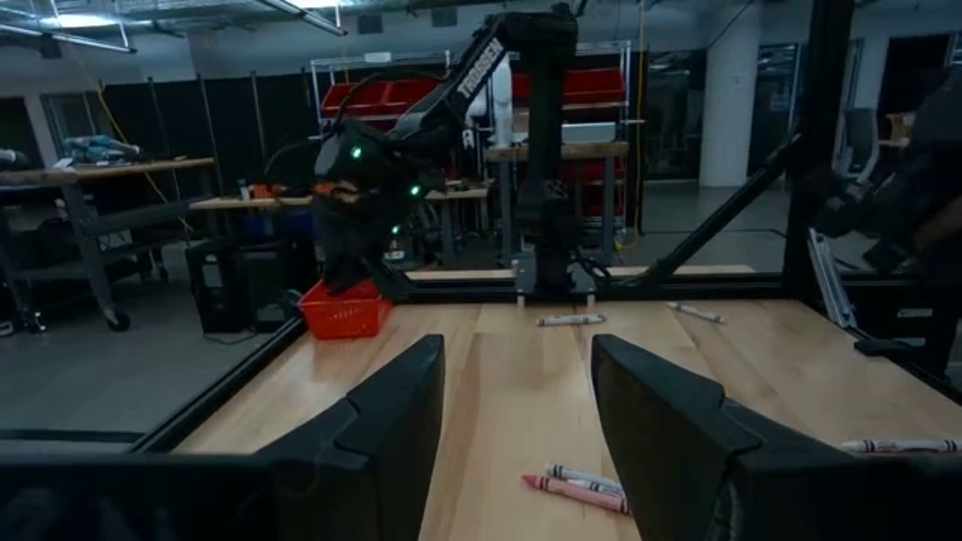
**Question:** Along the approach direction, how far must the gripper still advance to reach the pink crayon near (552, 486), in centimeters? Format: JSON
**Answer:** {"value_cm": 19.6}

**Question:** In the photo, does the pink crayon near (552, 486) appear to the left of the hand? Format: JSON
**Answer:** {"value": false}

